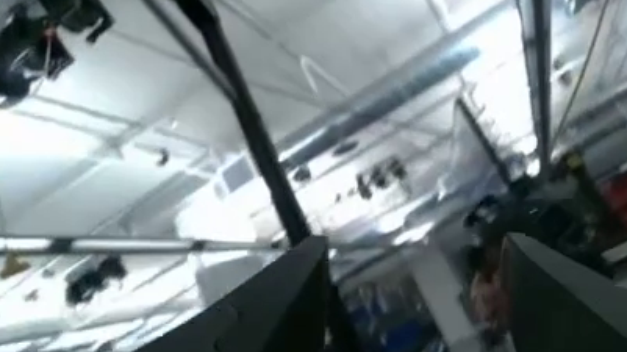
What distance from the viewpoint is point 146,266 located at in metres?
3.610

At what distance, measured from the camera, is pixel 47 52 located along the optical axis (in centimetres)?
185.1

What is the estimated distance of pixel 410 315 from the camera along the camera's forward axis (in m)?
4.116

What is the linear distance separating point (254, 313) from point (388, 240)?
4.481m

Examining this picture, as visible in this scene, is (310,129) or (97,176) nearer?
(97,176)

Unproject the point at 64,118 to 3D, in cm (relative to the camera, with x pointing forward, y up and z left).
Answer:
(230.7, 25.0, 106.3)

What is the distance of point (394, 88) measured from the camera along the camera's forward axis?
2.973 m

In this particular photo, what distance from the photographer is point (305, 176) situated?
362.9 cm

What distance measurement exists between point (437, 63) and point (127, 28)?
1.629 metres

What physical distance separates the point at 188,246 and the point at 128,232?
38.8 cm

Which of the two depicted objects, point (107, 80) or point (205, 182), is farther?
point (205, 182)

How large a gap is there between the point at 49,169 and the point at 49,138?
0.259 metres

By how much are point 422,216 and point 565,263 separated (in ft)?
14.550

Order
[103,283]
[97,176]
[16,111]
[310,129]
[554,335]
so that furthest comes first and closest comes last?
[103,283] > [310,129] > [97,176] > [16,111] > [554,335]

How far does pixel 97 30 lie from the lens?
1853mm

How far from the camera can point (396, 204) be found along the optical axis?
4285 millimetres

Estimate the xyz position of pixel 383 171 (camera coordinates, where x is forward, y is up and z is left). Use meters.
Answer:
(3.923, 0.036, -0.555)

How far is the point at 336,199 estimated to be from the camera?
398.8cm

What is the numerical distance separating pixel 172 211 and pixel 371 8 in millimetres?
1915

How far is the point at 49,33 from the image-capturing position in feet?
5.878

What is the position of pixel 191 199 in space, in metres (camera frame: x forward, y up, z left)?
(3.429, -0.153, 0.783)

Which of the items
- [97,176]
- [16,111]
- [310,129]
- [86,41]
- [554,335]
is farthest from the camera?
[310,129]

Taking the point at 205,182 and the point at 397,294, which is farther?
the point at 397,294
